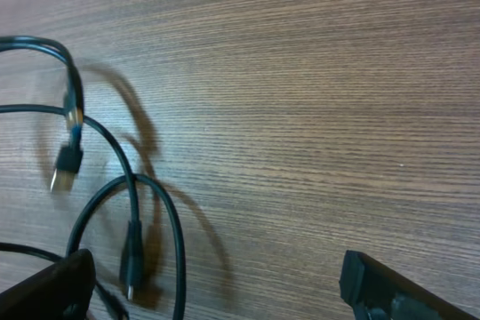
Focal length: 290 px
> Which way should the end effector shift to line up with the small plug at x=69, y=158, left or right?
Left.
